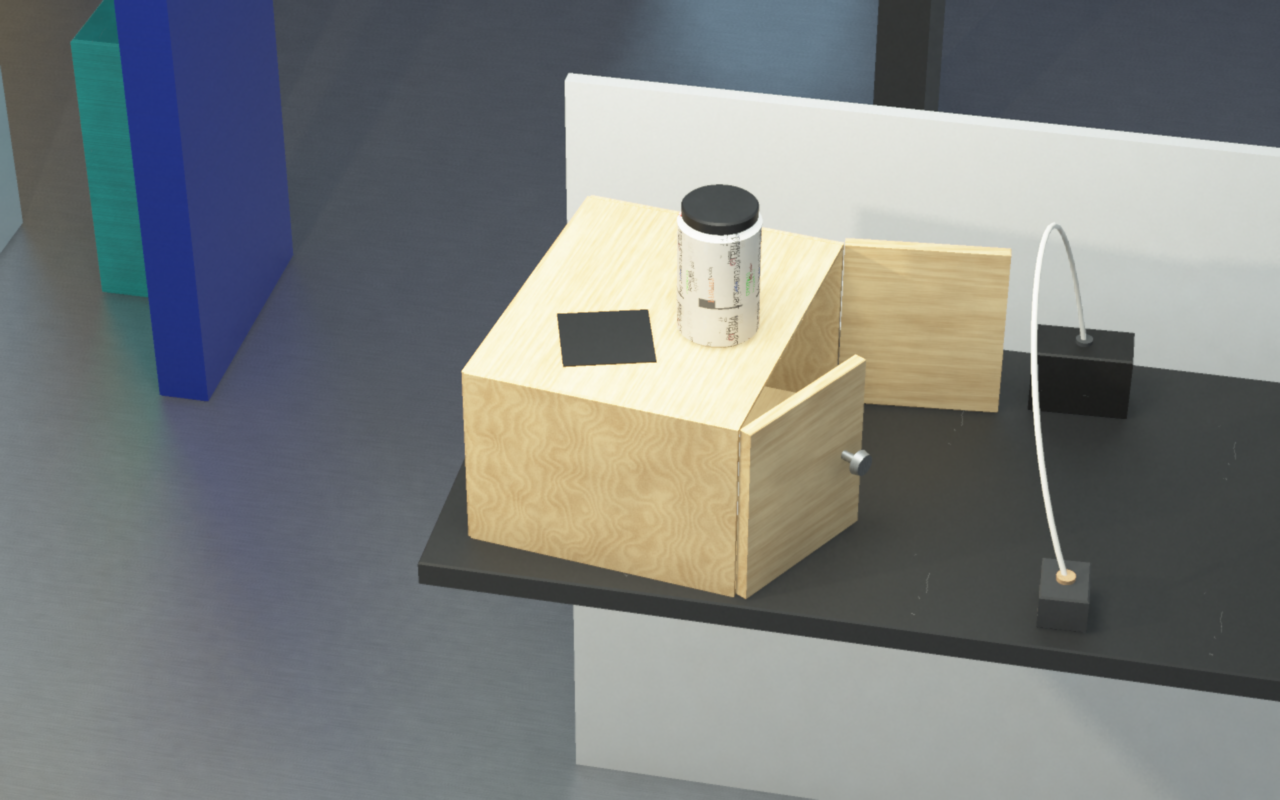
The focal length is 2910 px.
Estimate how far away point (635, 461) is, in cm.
293.9
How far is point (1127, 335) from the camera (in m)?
3.247
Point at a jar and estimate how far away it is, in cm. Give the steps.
Location: (718, 266)
Opposite edges: (718, 347), (720, 184)
Span in pixels = sqrt((720 - 718)**2 + (347 - 184)**2) = 163 px
Physical span ~ 16.7 cm
Depth = focal length * physical span / span in pixels = 2910 * 16.7 / 163 = 298.1 cm
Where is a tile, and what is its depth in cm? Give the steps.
Location: (606, 338)
Opposite edges: (560, 340), (652, 335)
Span in pixels = sqrt((652 - 560)**2 + (340 - 335)**2) = 92 px
Physical span ~ 9.5 cm
Depth = focal length * physical span / span in pixels = 2910 * 9.5 / 92 = 300.5 cm
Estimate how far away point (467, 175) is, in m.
5.495
